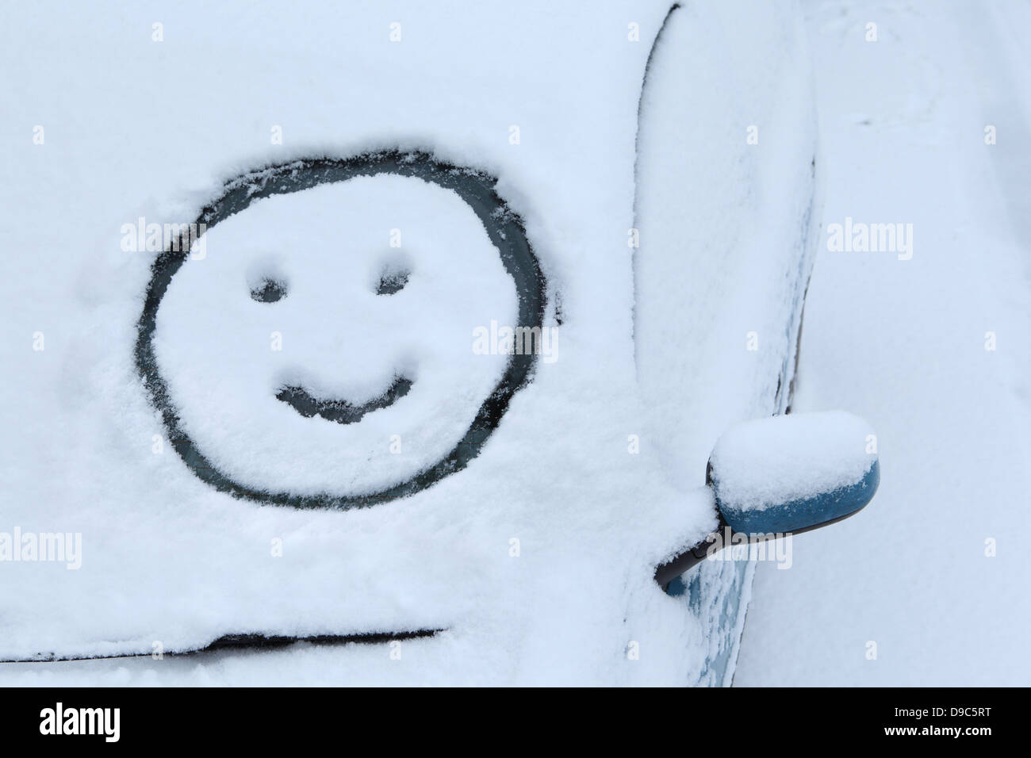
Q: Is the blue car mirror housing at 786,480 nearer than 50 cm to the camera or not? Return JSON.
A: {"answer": false}
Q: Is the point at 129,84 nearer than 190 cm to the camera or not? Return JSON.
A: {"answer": true}
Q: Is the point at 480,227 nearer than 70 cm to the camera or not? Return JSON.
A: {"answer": false}
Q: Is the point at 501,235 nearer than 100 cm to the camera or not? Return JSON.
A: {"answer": false}
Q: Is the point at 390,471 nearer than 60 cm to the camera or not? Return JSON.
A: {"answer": false}
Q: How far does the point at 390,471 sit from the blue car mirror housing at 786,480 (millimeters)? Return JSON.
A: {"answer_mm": 421}
